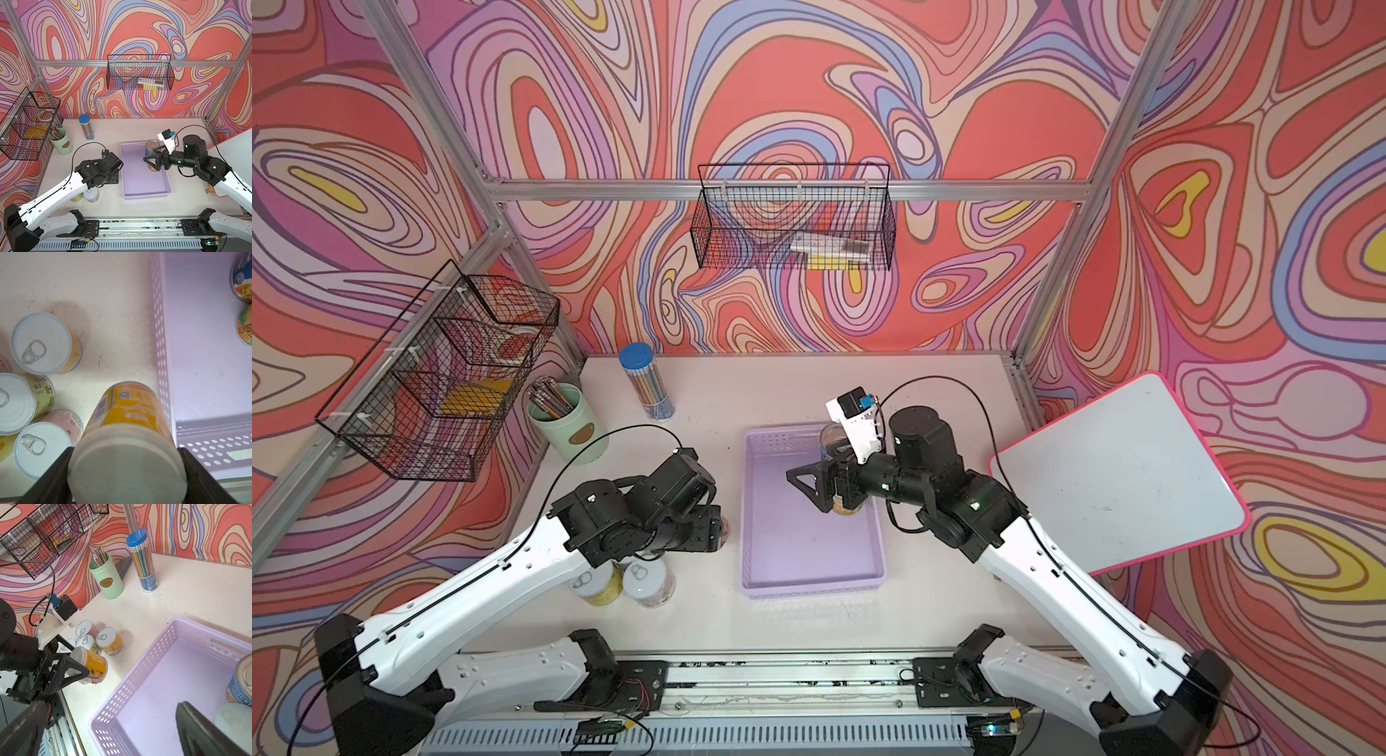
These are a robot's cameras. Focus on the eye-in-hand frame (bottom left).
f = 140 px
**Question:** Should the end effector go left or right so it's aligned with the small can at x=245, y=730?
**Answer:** Going by the photo, right.

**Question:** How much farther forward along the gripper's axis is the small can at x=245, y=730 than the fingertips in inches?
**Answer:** Approximately 2.6 inches.

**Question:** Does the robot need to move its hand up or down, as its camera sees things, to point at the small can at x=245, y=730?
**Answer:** Head down to aim at the small can at x=245, y=730.

